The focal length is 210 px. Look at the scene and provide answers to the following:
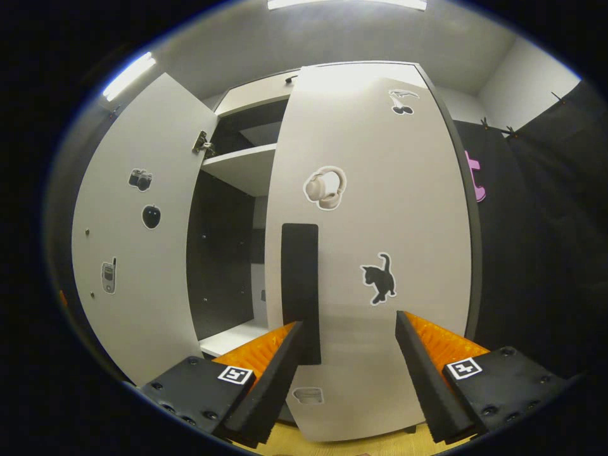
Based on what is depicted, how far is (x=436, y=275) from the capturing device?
0.192 meters

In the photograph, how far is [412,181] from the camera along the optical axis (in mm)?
223

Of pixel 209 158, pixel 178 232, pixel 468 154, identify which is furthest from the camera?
pixel 468 154

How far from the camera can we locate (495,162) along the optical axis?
0.589 meters

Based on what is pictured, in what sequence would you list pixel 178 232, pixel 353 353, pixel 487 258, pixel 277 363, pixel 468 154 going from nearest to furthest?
pixel 277 363 → pixel 353 353 → pixel 178 232 → pixel 487 258 → pixel 468 154

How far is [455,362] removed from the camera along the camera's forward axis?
0.051 meters

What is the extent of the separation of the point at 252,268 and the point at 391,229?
51.9 centimetres

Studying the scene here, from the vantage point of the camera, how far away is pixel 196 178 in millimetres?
387

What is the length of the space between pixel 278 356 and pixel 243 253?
531 mm

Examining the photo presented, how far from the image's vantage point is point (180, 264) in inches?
13.52

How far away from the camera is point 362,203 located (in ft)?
0.746

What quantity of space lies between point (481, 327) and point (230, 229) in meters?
1.003

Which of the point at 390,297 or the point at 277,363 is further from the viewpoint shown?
the point at 390,297

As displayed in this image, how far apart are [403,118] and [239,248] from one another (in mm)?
545

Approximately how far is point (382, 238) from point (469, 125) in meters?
1.127

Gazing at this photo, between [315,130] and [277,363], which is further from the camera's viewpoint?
[315,130]

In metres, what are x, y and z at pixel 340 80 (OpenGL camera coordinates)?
(0.051, 0.336, -0.294)

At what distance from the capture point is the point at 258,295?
608 millimetres

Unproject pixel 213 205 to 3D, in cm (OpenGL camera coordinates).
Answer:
(-22.8, 6.3, -46.5)

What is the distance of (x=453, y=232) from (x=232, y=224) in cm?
51.9

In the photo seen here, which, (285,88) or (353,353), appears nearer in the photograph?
(353,353)

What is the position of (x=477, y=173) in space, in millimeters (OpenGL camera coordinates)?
(755, 294, -614)

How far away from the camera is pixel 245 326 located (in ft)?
1.719
